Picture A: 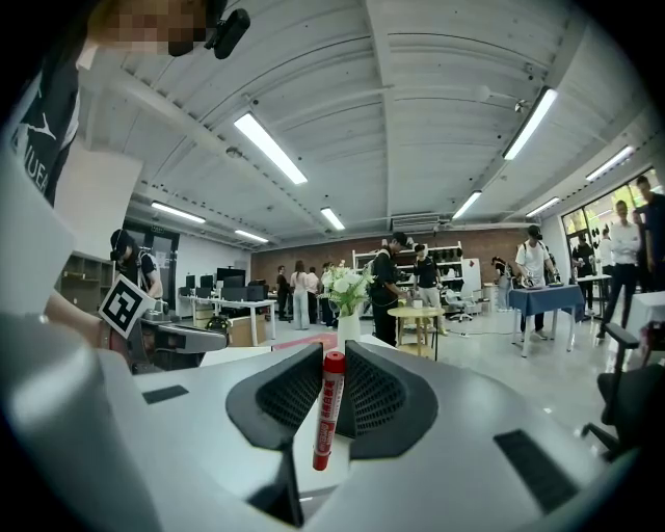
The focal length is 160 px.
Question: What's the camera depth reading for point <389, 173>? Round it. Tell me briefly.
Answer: Its depth is about 7 ft.

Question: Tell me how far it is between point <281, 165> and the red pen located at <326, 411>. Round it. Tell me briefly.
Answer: That's roughly 7 ft.

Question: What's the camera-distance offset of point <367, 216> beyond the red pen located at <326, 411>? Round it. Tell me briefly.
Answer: It's 13 ft deeper.

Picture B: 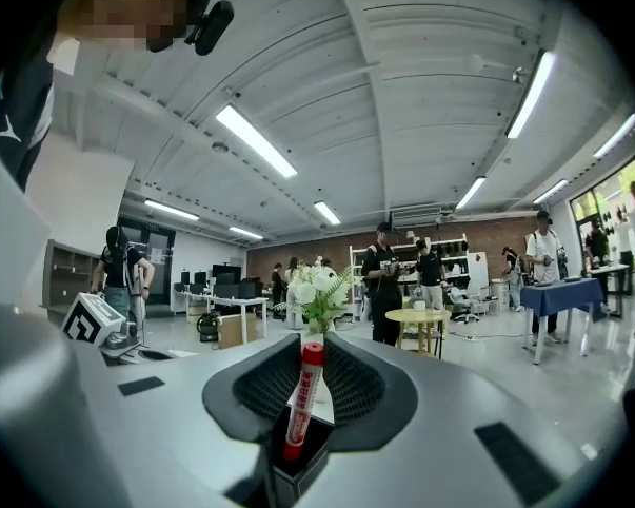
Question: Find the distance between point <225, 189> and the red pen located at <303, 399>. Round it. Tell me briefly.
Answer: Roughly 12 ft in a straight line.

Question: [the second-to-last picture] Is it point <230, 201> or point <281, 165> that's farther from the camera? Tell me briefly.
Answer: Point <230, 201> is further away.

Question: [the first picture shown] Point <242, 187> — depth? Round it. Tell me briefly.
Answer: It's 8 ft away.

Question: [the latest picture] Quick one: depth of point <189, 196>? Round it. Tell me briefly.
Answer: The depth is 9 ft.

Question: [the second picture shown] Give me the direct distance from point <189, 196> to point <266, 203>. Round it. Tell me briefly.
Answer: Close to 6 ft.

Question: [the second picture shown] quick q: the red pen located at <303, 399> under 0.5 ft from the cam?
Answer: yes

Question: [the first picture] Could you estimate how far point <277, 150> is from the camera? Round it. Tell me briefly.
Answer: Roughly 5 ft.

